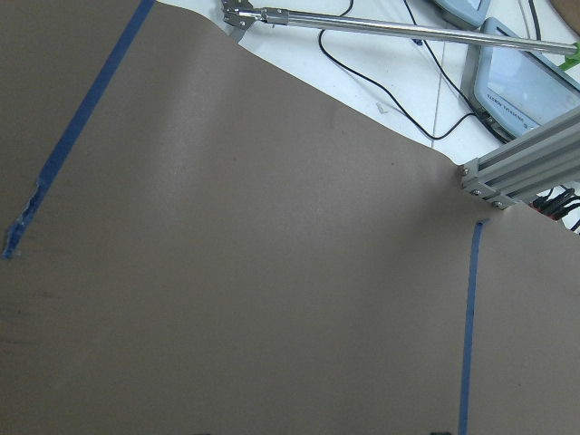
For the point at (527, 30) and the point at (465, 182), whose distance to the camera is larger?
Looks like the point at (527, 30).

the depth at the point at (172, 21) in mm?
383 mm, roughly.

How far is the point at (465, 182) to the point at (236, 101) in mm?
I get 267 mm.

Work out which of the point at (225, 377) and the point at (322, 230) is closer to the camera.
Pretty sure it's the point at (225, 377).

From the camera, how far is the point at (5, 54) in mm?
314 mm, roughly.

